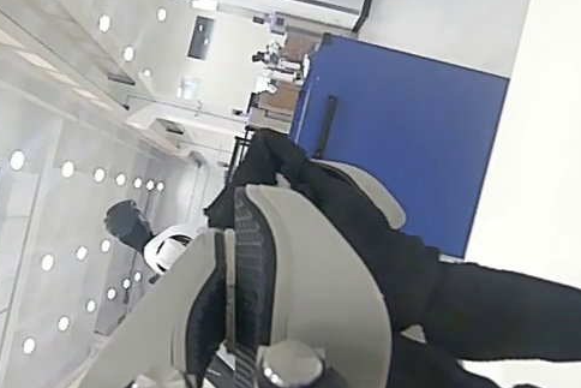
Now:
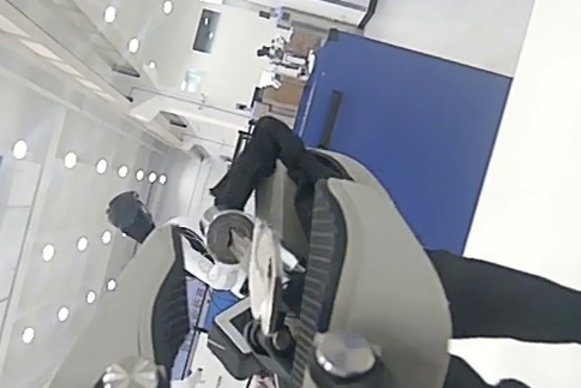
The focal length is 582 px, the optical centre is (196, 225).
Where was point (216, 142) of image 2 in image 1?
[213, 148]
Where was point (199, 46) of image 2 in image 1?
[194, 53]
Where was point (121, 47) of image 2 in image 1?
[116, 55]
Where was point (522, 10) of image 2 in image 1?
[516, 10]
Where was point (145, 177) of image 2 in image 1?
[143, 185]
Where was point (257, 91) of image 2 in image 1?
[253, 97]
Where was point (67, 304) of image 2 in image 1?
[67, 314]
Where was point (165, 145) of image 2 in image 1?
[162, 153]
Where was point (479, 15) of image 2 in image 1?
[473, 15]
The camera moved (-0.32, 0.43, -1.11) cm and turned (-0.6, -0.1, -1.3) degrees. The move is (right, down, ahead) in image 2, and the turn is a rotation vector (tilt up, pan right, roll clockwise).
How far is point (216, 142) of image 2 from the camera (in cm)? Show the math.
Same point in image 1: (213, 148)
Lens distortion: small
Corrected for the turn = (213, 148) rotated by (0.6, 0.1, 1.3) degrees = (216, 142)
Shift in x = 216 − 216 = 0 px, too small to triangulate
Depth ≈ 576.8 cm
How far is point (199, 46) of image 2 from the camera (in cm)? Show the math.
Same point in image 1: (194, 53)
Lens distortion: small
Corrected for the turn = (194, 53) rotated by (0.6, 0.1, 1.3) degrees = (199, 46)
Shift in x = 199 − 199 = 0 px, too small to triangulate
Depth ≈ 545.8 cm
